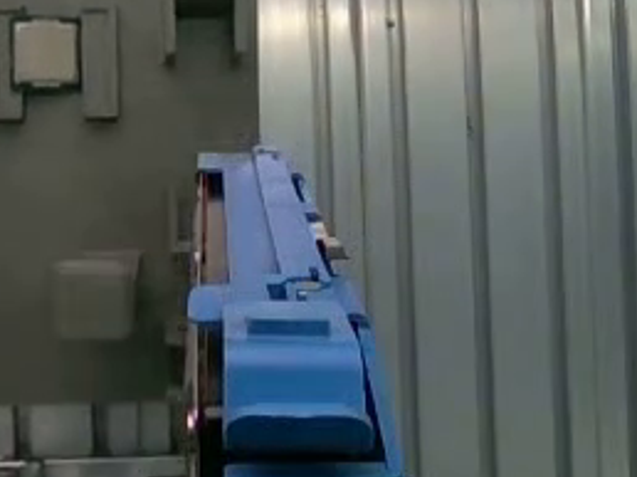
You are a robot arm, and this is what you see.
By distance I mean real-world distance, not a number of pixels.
Compute the norm of the vector from point <492, 184> to point <391, 149>. No need to be exact. About 2 inches
Compute the norm of the vector from point <443, 344> to point <583, 228>. No need to be exact. About 4 inches
Compute the norm of the vector from point <354, 139> to point <443, 50>. No need to be exact. About 3 inches
How far from the camera would you say point <583, 228> is? No need to be exact. About 21 inches
Does point <354, 139> lie beyond 44 inches of the camera? (Y/N) N
Point <443, 50> — depth? No need to be exact. About 20 inches
How far off is point <492, 184> from whoever took this picture? No need to be exact. About 21 inches
Quick one: depth of point <92, 124>? No need to be exact. About 19 inches
